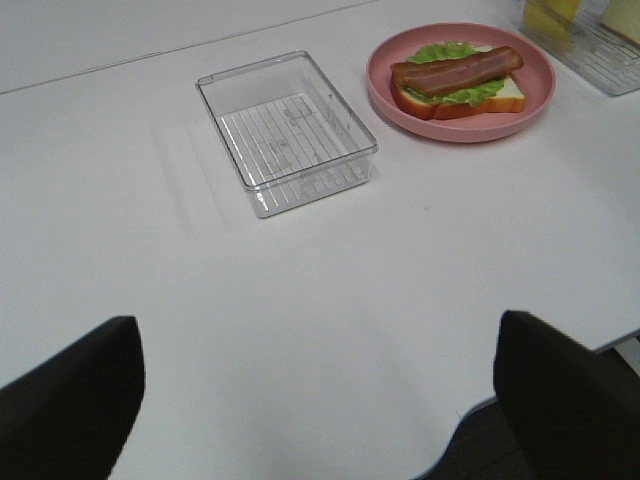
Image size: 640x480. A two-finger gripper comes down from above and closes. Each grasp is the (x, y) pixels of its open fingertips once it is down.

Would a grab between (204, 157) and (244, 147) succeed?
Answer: Yes

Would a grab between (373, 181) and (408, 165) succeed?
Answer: No

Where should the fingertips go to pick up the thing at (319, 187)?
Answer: [[306, 107], [345, 93]]

